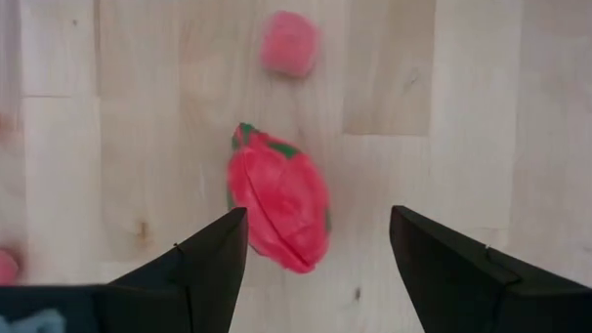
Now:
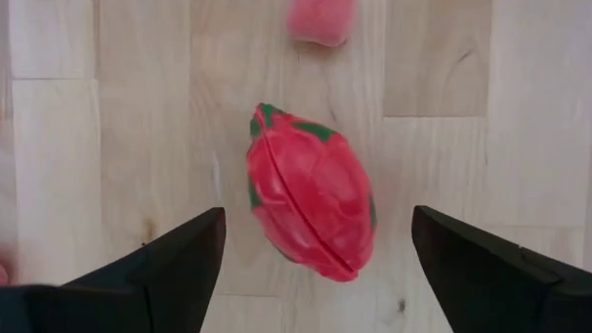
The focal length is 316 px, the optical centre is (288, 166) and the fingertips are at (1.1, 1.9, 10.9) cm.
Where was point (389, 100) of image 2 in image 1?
[347, 120]
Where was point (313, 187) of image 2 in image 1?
[278, 195]
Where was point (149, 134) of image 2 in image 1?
[144, 146]
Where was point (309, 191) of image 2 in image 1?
[274, 199]
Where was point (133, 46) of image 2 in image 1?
[130, 69]
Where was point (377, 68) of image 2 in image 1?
[337, 93]
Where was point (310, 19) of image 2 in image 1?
[280, 54]
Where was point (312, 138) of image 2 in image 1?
[279, 155]
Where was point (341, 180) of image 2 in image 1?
[301, 190]
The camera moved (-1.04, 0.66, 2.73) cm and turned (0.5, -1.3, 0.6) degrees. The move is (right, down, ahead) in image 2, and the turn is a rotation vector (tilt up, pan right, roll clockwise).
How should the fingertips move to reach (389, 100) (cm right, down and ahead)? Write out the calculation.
Match in image 1: (347, 120)
Lens distortion: small
Corrected for the turn = (347, 120) rotated by (-0.5, 1.3, -0.6) degrees = (354, 122)
Shift in x = 354 - 389 = -35 px
Pixels from centre = 354 - 288 = 66 px
Depth = (focal length * move right - pixels from centre * move ahead) / shift = (316 * (-1.04) - 66 * 2.73) / (-35) = (-328.64 - 180.18) / (-35) = -508.82 / (-35) = 14.5 cm
Right of the camera = (x - centre x) * depth / focal length = (389 - 288) * 14.5 / 316 = 4.6 cm
Down from the camera = (y - centre y) * depth / focal length = (100 - 166) * 14.5 / 316 = -3.0 cm
Offset = (right, down, depth) - fingertips = (4.6, -3.0, 14.5) - (1.1, 1.9, 10.9) = (3.5, -4.9, 3.6) cm
If I closed now, would that point be between the fingertips? no
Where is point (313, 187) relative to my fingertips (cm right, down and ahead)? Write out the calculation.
Match in image 1: (278, 195)
Lens distortion: small
Corrected for the turn = (278, 195) rotated by (-0.5, 1.3, -0.6) degrees = (285, 198)
Shift in x = 285 - 313 = -28 px
Pixels from centre = 285 - 288 = -3 px
Depth = (focal length * move right - pixels from centre * move ahead) / shift = (316 * (-1.04) - (-3) * 2.73) / (-28) = (-328.64 - (-8.19)) / (-28) = -320.45 / (-28) = 11.4 cm
Right of the camera = (x - centre x) * depth / focal length = (313 - 288) * 11.4 / 316 = 0.9 cm
Down from the camera = (y - centre y) * depth / focal length = (187 - 166) * 11.4 / 316 = 0.8 cm
Offset = (right, down, depth) - fingertips = (0.9, 0.8, 11.4) - (1.1, 1.9, 10.9) = (-0.2, -1.1, 0.5) cm
If I closed now, would that point be between the fingertips? maybe
